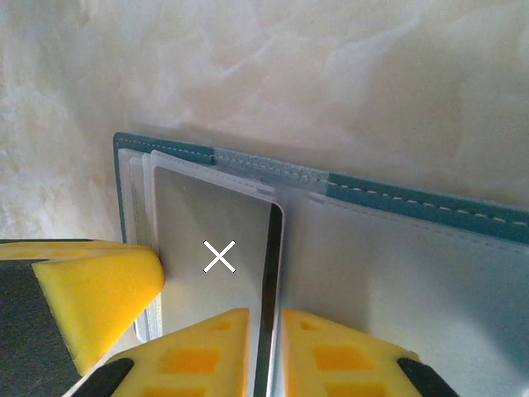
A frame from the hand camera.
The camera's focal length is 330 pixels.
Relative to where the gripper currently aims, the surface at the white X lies 1.6 cm left and 0.7 cm up.
